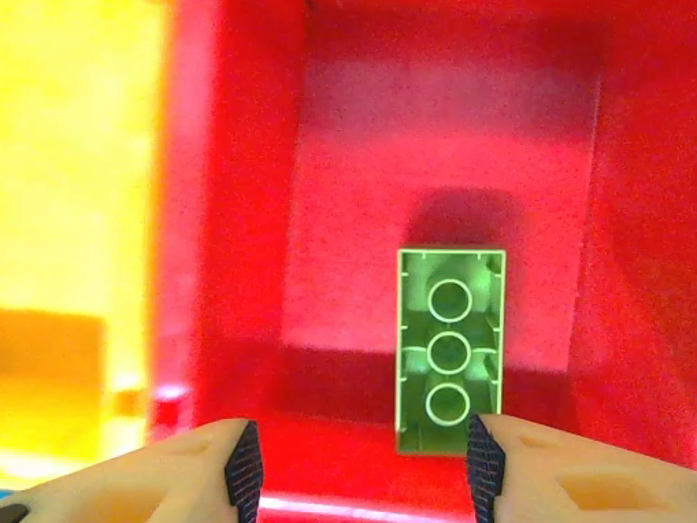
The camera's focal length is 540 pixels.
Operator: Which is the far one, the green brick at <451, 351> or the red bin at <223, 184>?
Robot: The green brick
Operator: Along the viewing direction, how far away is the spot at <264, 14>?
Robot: 13.1 centimeters
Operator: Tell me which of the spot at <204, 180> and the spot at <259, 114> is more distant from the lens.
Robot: The spot at <259, 114>
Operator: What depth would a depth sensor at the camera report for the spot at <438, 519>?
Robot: 14.8 centimeters
